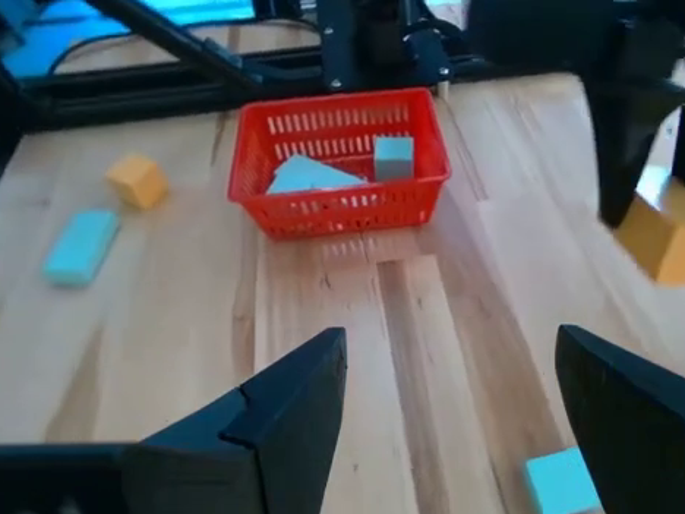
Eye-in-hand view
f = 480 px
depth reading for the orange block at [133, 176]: 376 millimetres
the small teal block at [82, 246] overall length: 65 millimetres
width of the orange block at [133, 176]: 43 millimetres
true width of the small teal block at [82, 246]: 38 millimetres
